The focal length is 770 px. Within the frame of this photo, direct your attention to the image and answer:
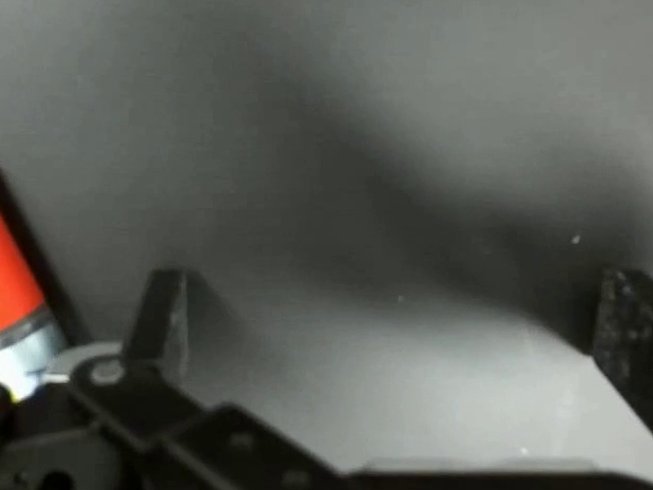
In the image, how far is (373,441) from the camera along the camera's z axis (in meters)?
0.176

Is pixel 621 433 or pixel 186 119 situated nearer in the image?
pixel 186 119

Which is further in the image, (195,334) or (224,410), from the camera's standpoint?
(195,334)

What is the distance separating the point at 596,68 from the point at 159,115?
3.55 inches

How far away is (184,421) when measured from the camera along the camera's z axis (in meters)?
0.098

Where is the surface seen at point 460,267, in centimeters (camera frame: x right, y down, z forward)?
(2.8, 0.5, 17.0)

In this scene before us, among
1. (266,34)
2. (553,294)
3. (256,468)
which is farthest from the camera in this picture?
(553,294)

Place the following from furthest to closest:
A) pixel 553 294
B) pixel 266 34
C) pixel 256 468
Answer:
pixel 553 294 → pixel 266 34 → pixel 256 468

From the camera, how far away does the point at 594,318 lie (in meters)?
0.174

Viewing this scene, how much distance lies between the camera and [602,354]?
0.167m

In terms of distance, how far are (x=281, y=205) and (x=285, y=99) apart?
0.86 inches

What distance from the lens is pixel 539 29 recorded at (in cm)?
16.0

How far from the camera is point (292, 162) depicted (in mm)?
159

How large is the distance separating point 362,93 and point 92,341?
3.03 inches

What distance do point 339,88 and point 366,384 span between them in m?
0.065

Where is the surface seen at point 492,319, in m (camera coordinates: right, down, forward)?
(0.035, 0.016, 0.173)

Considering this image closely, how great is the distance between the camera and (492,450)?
181 mm

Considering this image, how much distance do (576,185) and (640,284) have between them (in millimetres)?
26

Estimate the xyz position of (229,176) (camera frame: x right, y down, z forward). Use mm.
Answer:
(-20, -14, 158)

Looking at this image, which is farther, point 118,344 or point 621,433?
point 621,433

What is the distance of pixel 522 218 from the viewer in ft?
0.555

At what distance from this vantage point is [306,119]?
158mm
